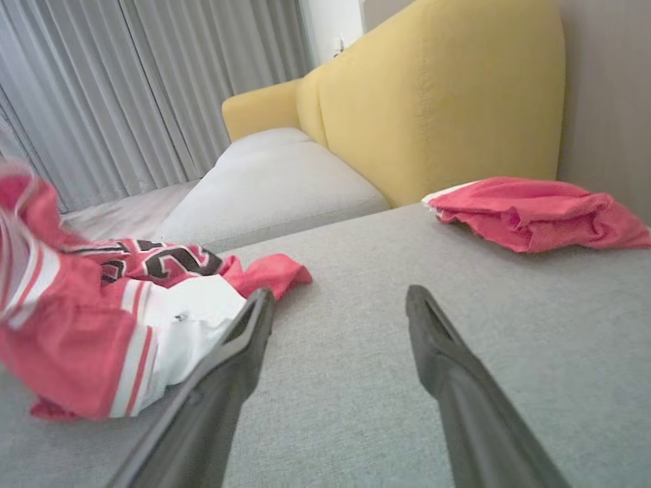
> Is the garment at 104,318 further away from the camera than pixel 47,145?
no
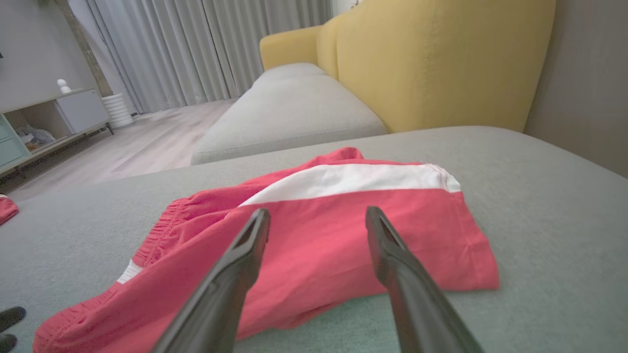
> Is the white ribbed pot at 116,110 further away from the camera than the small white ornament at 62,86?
yes
